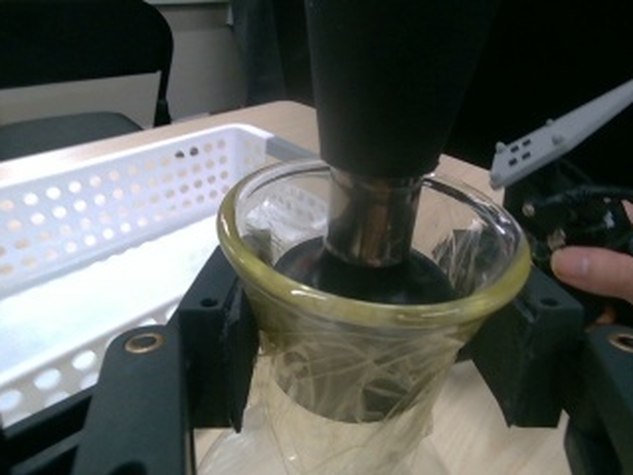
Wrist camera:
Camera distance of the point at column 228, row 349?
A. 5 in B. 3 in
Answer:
B. 3 in
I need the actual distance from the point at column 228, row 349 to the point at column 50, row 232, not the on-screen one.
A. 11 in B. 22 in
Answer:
A. 11 in
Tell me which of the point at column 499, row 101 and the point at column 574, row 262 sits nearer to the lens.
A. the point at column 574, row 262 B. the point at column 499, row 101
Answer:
A. the point at column 574, row 262
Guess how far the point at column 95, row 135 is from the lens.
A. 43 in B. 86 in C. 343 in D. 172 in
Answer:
A. 43 in
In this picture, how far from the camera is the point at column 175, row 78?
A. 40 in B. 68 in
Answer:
B. 68 in
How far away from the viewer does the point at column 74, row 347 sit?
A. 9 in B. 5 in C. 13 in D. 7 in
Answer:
D. 7 in
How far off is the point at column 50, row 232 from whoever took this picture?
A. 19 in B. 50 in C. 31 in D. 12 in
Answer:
D. 12 in
